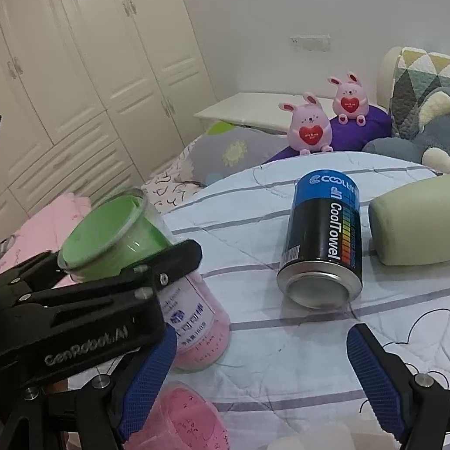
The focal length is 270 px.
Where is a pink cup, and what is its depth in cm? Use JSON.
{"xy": [184, 438], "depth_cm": 12.1}
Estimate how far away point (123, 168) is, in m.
1.528
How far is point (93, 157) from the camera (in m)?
1.351
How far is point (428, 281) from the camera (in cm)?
20.1
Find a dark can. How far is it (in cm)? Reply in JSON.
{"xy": [319, 274], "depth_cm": 17.5}
